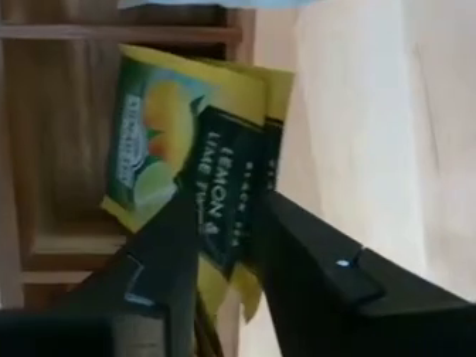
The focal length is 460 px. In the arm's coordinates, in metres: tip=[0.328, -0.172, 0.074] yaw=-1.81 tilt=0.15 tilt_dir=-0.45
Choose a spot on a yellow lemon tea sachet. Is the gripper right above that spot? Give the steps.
Yellow lemon tea sachet: pixel (189, 104)
Going straight down, the gripper lands at: (231, 200)
Gap right in the image ≈ -0.011 m
Gap up in the image ≈ 0.022 m
Image right, in the arm's axes = (cos(yaw), sin(yaw)) = (cos(-1.81), sin(-1.81)) = (-0.237, -0.972)
Image up, in the arm's axes = (-sin(yaw), cos(yaw)) = (0.972, -0.237)
Move = gap right · image right + gap up · image up = -0.011 · (-0.237, -0.972) + 0.022 · (0.972, -0.237) = (0.024, 0.005) m
New position = tip + move = (0.328, -0.172) + (0.024, 0.005) = (0.352, -0.167) m
Distance to move = √(0.024² + 0.005²) = 0.025 m
Lined up (within 0.02 m)? 0.025 ≥ 0.02, so no
